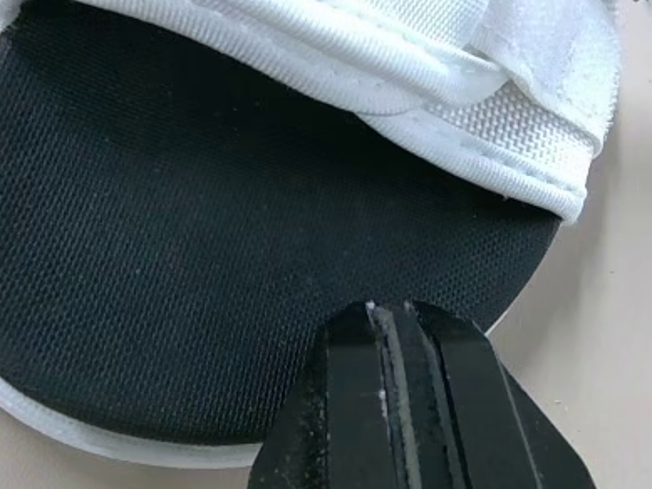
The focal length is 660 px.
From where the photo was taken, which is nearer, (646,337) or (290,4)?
(290,4)

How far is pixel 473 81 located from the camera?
0.10 meters

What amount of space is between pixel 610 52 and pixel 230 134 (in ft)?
0.24

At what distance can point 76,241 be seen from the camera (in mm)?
88

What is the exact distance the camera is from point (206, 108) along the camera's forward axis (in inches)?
3.95

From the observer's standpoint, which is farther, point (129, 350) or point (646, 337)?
point (646, 337)

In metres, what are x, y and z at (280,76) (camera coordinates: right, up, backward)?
(-0.006, 0.023, -0.090)

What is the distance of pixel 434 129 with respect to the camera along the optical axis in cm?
10.1

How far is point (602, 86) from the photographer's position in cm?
11.8

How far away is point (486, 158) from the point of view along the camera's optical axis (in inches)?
4.16

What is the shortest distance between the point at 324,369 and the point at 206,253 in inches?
1.26

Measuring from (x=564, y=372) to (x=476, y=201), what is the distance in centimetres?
4.7

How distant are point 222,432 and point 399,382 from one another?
32 mm

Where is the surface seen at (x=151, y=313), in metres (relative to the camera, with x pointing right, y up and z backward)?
(-0.024, -0.010, -0.089)

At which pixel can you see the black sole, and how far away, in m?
(185, 241), 0.094 m

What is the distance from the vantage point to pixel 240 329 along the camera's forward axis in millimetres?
92

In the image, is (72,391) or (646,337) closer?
(72,391)

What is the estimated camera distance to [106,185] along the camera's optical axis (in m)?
0.09
